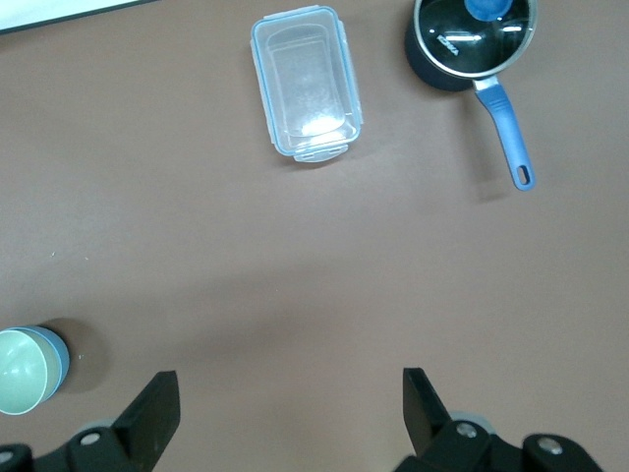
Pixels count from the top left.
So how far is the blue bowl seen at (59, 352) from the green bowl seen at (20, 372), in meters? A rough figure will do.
0.08 meters.

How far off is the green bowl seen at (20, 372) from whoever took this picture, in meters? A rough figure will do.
0.63 meters.

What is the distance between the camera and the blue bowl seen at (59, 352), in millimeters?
614 millimeters.

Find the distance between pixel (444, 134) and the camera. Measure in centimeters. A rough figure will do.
63 centimeters.

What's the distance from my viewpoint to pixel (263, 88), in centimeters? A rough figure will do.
59 centimeters.

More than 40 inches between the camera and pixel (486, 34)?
No.

